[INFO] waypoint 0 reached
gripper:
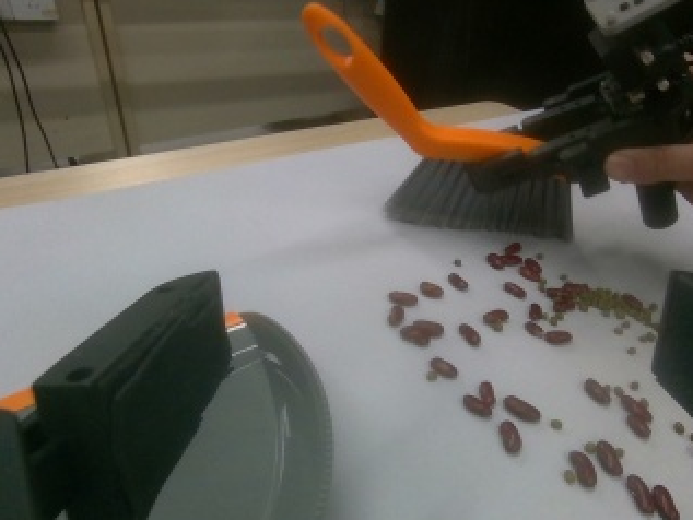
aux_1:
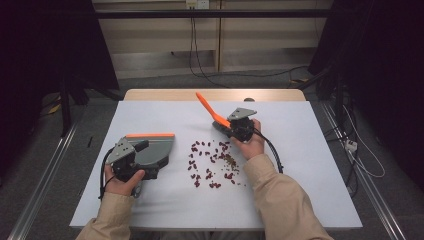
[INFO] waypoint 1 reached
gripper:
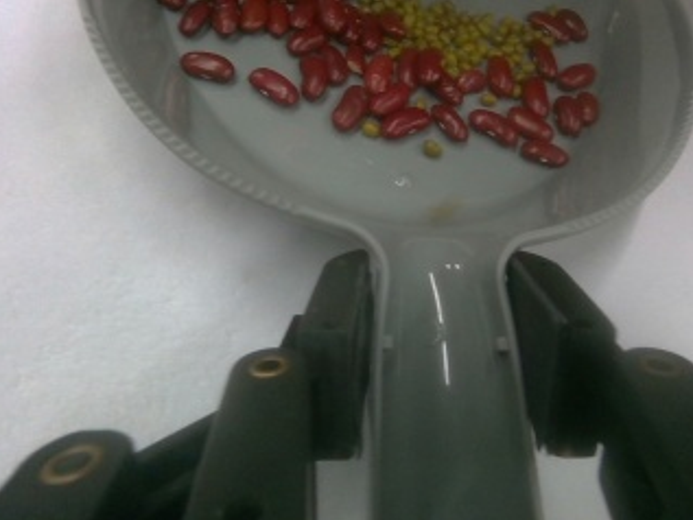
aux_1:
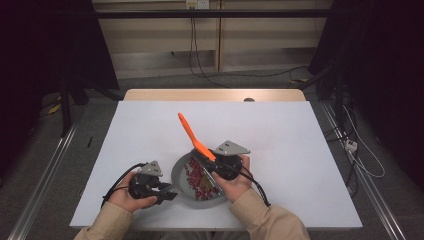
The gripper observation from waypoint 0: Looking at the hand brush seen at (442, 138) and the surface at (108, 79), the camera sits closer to the hand brush seen at (442, 138).
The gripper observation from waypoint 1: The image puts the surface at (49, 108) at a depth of 14.2 cm.
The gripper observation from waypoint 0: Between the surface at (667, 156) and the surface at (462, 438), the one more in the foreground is the surface at (462, 438).
